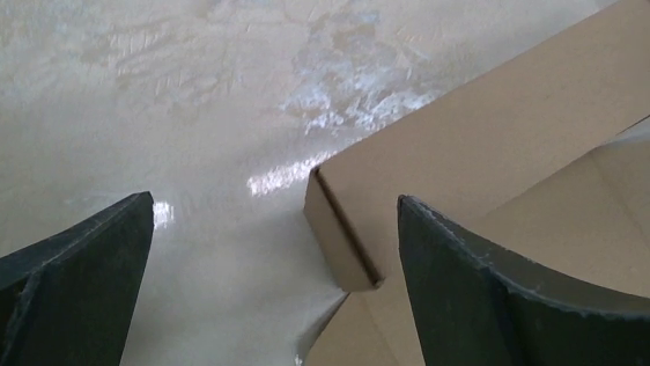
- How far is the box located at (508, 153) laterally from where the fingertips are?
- It's 9.2 centimetres right.
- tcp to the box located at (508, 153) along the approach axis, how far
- Still 3.1 centimetres.
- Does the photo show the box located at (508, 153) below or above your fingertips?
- The box located at (508, 153) appears above the fingertips in the photo.
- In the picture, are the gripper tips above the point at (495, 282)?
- Yes.
